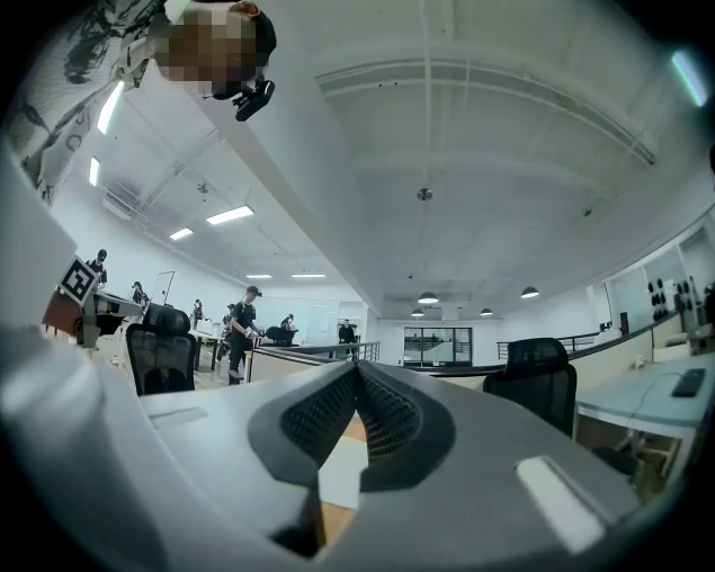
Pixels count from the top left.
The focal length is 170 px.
Q: What's the camera depth reading for the point at x=409, y=248, in meters? Just the number.
A: 4.07
Q: Range to the point at x=348, y=255, in meters? Just the number.
A: 2.47
Q: What's the depth to the point at x=228, y=205, in meters? Just the number.
A: 3.00
Q: Find the distance between the point at x=399, y=324 and the camera. In meters, please. Just the number.
A: 6.31
Q: Which is more close to camera, the point at x=291, y=155 or the point at x=437, y=238?
A: point at x=291, y=155
Q: Distance of the point at x=214, y=323 from the lens, in meters? Just the number.
A: 2.95
